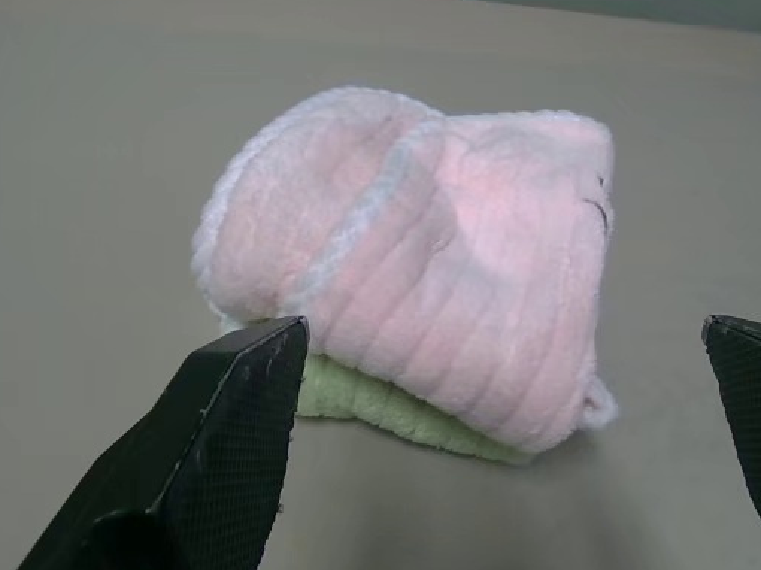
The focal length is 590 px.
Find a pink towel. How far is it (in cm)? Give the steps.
Pixel: (423, 281)
Edge pixels: (195, 238), (599, 288)
Span in the image = √((599 − 195)² + (288 − 238)²) = 407 px
Real span ≈ 13.3 cm
Distance = focal length × real span / span in the image = 590 × 13.3 / 407 = 19.3 cm
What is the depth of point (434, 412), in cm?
21.8
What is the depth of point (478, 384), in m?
0.183
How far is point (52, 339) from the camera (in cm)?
22.3
